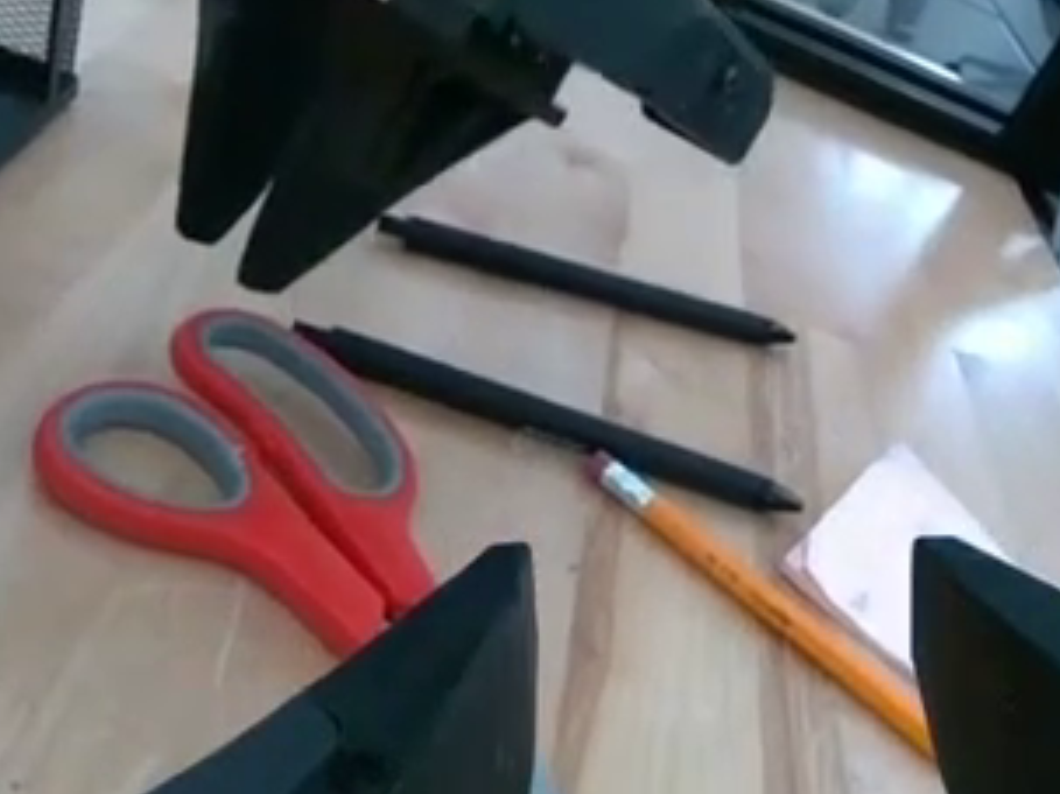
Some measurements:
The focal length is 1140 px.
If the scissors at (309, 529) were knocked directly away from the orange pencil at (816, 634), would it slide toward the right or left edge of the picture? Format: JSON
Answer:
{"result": "left"}
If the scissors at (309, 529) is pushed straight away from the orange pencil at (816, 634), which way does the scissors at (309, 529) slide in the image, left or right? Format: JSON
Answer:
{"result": "left"}
